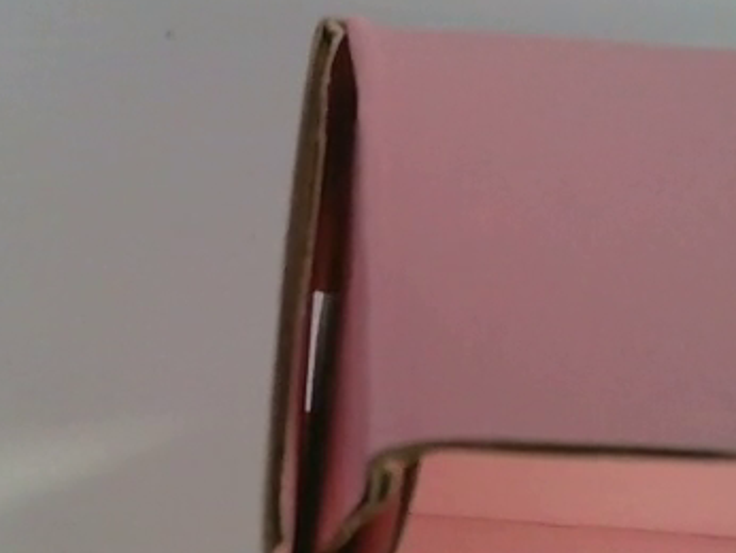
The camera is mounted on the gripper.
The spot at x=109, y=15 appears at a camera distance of 25.5 centimeters.
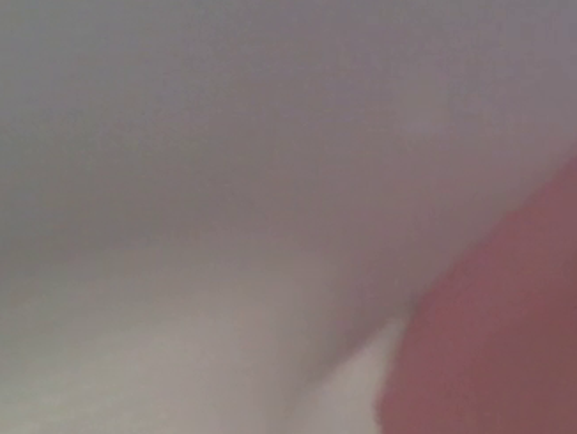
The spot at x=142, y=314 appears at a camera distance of 14.4 centimeters.
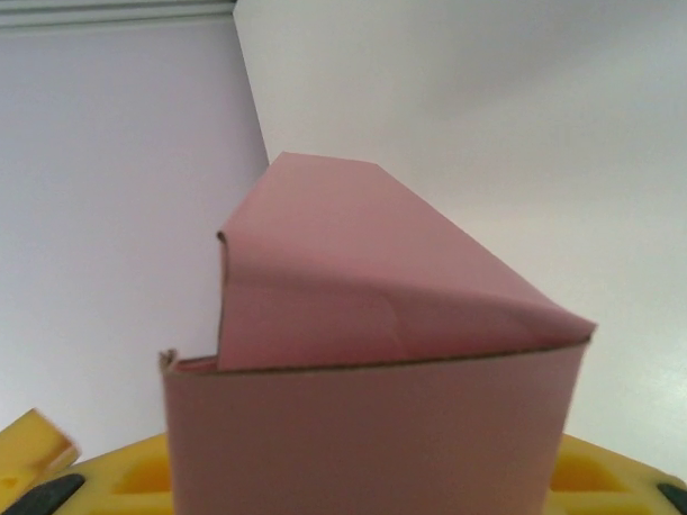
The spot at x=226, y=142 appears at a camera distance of 75.9 centimeters.
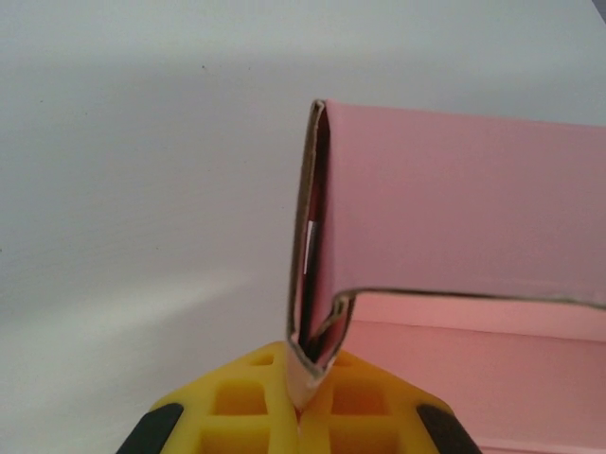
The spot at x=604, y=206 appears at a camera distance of 7.5 centimeters.
